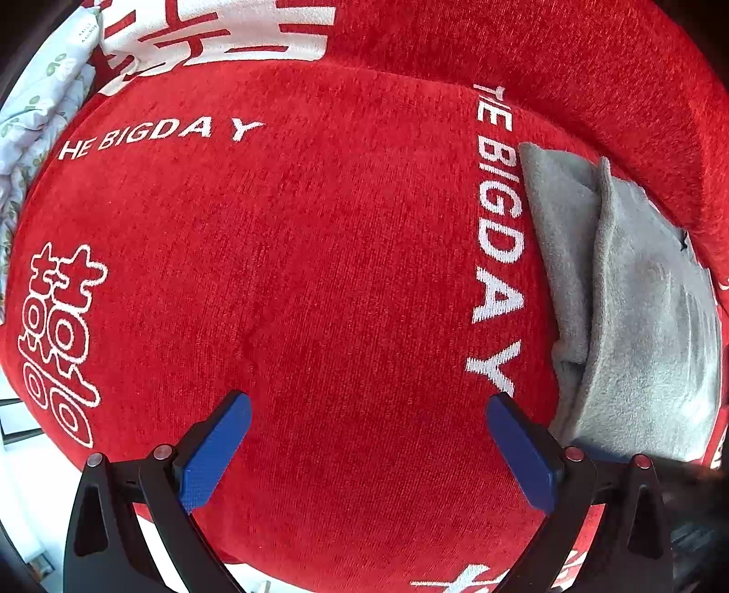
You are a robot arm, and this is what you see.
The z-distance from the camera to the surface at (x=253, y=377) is 148 millimeters.
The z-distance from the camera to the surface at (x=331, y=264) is 156 millimeters.
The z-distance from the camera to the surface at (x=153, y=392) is 133 millimeters.
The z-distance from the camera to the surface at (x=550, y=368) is 135 millimeters.
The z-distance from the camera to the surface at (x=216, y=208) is 154 millimeters.
